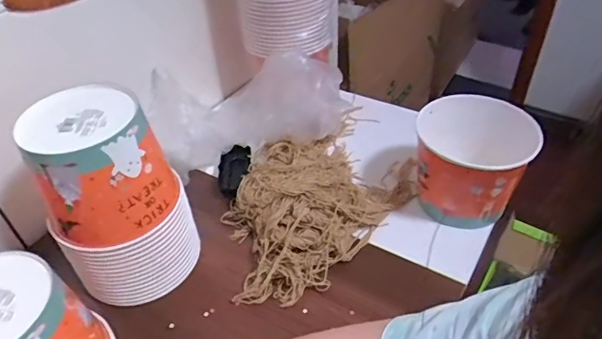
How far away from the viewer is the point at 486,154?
633 millimetres

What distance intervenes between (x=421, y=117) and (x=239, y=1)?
40.1cm

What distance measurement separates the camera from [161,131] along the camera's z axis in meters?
0.759

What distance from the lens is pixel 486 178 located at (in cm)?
62.4

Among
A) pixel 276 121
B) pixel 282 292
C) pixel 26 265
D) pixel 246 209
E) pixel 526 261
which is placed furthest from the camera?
pixel 526 261

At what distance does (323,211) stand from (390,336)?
35.8 cm

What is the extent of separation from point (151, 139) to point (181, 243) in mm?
156

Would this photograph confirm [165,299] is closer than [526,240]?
Yes

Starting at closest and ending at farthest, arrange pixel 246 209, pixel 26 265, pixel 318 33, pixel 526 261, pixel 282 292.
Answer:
pixel 26 265 → pixel 282 292 → pixel 246 209 → pixel 318 33 → pixel 526 261

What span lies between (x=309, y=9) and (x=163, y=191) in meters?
0.479

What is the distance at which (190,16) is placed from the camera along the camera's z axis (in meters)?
0.853

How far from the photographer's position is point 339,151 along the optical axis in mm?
847

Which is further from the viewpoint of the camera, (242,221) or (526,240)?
(526,240)

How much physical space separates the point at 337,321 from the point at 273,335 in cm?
8.2

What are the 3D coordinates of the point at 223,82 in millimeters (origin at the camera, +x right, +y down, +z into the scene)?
(-159, -179, 948)

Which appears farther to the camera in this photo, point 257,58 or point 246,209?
point 257,58

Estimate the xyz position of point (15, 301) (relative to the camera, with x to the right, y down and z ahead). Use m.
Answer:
(-0.282, 0.131, 0.457)

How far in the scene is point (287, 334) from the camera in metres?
0.576

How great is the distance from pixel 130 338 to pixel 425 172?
0.458 m

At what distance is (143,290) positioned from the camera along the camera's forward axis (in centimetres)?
61.0

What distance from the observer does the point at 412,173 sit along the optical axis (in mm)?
810

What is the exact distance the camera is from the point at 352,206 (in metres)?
0.694

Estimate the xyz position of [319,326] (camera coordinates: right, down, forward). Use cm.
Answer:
(2.3, 19.9, 58.2)
